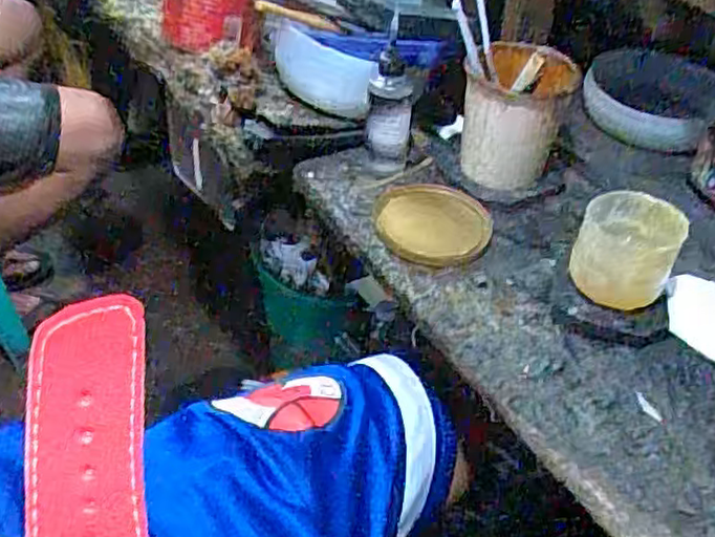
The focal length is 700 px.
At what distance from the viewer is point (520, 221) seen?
0.596 m

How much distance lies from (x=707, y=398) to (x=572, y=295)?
0.361 feet

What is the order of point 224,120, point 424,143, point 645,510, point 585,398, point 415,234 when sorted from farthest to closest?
1. point 424,143
2. point 224,120
3. point 415,234
4. point 585,398
5. point 645,510

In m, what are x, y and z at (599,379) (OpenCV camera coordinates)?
(0.162, 0.074, 0.468)

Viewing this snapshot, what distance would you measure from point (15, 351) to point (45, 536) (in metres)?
1.093

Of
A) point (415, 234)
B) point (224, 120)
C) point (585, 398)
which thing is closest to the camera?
point (585, 398)

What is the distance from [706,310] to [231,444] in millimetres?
358

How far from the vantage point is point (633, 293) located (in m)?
0.497

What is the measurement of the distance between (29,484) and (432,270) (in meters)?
0.400

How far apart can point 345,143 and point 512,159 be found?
157 millimetres

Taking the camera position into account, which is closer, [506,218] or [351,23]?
[506,218]

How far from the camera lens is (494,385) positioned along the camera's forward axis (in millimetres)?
468

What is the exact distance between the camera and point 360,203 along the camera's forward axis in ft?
1.984

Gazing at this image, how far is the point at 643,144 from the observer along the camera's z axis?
2.127 feet

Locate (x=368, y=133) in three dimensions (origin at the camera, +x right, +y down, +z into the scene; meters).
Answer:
(0.010, -0.122, 0.629)

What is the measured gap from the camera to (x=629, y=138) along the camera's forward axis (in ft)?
2.139

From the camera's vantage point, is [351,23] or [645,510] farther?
[351,23]

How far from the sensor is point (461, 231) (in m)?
0.572

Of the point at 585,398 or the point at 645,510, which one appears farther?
the point at 585,398

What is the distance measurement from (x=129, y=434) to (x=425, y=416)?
0.420m

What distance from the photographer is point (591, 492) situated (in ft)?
1.378

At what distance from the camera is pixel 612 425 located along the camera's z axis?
0.444m

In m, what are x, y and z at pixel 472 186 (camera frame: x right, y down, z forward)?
(0.101, -0.073, 0.615)
